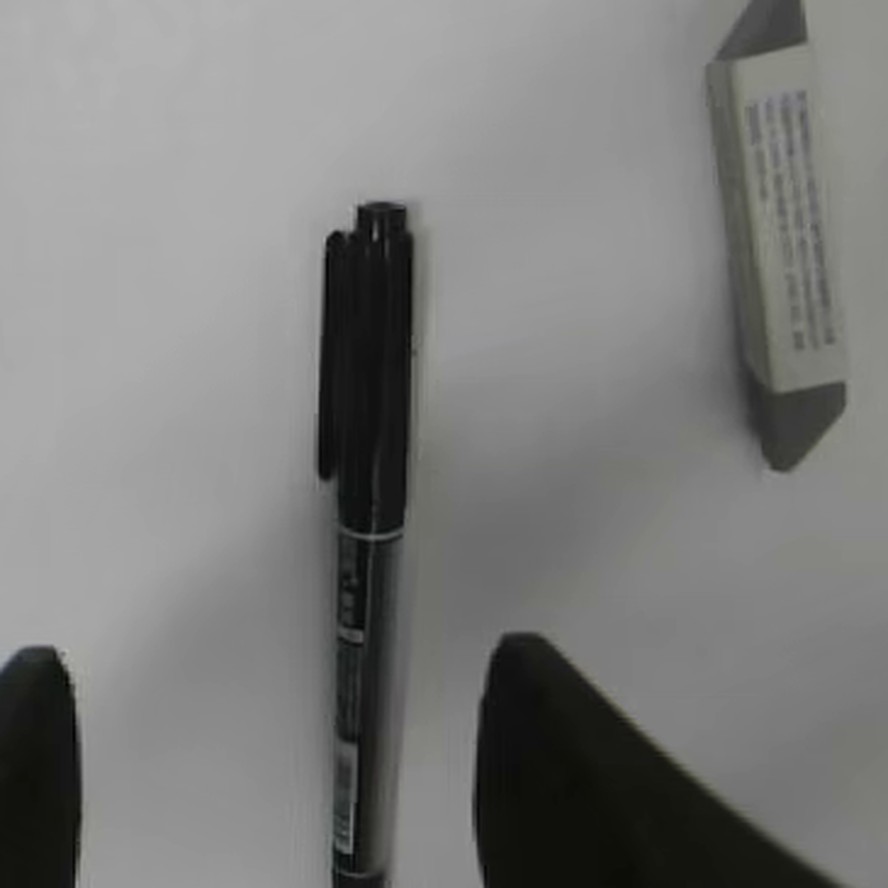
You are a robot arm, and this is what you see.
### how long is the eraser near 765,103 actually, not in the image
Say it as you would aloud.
Six centimetres.

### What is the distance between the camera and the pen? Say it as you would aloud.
Seventeen centimetres.

